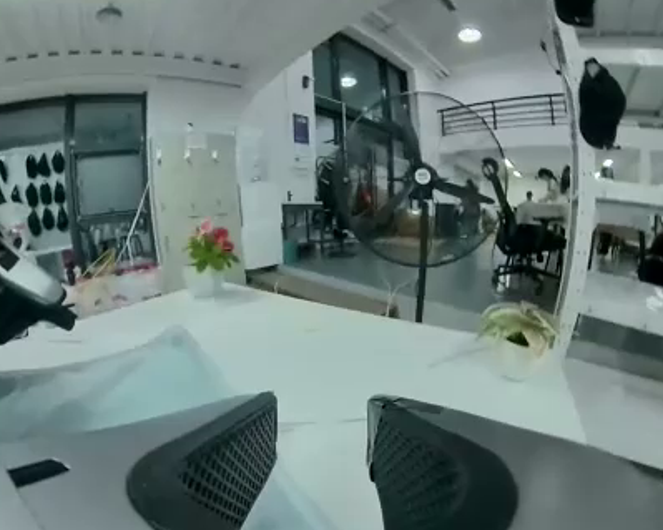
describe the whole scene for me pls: Two dark, ridged gripper fingers point over a white table that has a pot of red and pink flowers, a pale green plant and a sheer bluish material on it. Behind the table are a large black fan, office chairs and a railed upper level. Rows of dark items hang on a white board at the left.
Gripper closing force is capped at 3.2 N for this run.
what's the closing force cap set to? The closing force cap is 3.2 N.
Which sits closer to the camera, the surface at (x=379, y=195) or the surface at (x=185, y=132), in this frame? surface at (x=379, y=195)
Distance of the point at (x=105, y=384) relative to the surface at (x=206, y=181)? In meters, please. No need to be exact. Number only. 2.7
Estimate how far from the lens the surface at (x=304, y=288) is. In meters, please. No need to be exact. Number only. 2.3
What distance is the point at (x=105, y=384) from the camera at? In meters, please. No need to be exact. Number only. 0.2
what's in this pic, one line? A gripper's two dark textured fingers over a white table with two potted plants, with a big black fan and an open workspace behind.
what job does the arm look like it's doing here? It's not clear from this frame; the gripper is open over a white table near a sheer bluish material, holding nothing visible.
